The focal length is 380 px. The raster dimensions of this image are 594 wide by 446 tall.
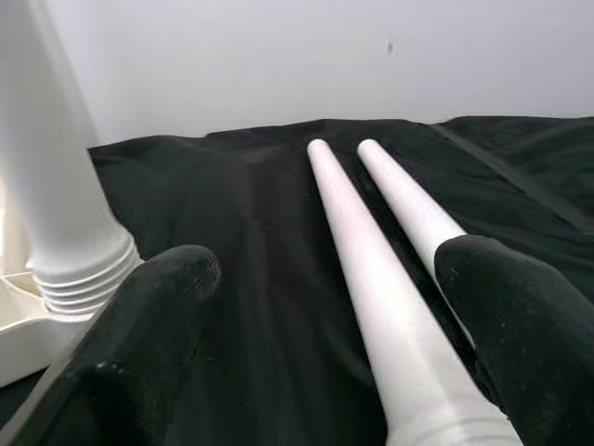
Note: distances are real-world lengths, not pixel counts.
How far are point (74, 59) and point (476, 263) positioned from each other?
0.525m

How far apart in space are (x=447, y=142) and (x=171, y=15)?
0.349 meters

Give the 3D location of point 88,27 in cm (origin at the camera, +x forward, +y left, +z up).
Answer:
(43.9, 24.3, 22.1)

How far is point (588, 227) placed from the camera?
27.8 centimetres

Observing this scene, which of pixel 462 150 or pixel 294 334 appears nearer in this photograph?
pixel 294 334

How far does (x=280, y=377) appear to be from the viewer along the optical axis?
0.539 feet

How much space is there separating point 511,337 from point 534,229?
0.808 ft

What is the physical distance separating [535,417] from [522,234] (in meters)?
0.238

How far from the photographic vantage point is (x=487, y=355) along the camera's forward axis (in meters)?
0.079

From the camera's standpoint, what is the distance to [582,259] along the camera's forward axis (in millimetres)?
245

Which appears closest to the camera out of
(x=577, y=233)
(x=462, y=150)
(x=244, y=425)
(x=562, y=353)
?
(x=562, y=353)

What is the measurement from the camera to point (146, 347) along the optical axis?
0.207 ft

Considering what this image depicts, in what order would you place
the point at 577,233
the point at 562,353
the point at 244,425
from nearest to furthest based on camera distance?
the point at 562,353 → the point at 244,425 → the point at 577,233

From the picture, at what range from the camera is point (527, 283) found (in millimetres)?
69

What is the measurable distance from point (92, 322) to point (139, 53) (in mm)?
461

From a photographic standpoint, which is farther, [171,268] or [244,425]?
[244,425]

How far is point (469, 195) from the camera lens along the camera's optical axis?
32.4 centimetres

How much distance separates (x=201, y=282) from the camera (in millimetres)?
90

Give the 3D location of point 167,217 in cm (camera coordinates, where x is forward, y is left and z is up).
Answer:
(29.5, 10.1, -0.1)

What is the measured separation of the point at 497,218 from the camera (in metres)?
0.291

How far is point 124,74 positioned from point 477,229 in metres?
0.432

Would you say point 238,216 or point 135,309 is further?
point 238,216

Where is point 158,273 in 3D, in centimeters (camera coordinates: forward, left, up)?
(7.8, 2.9, -1.2)
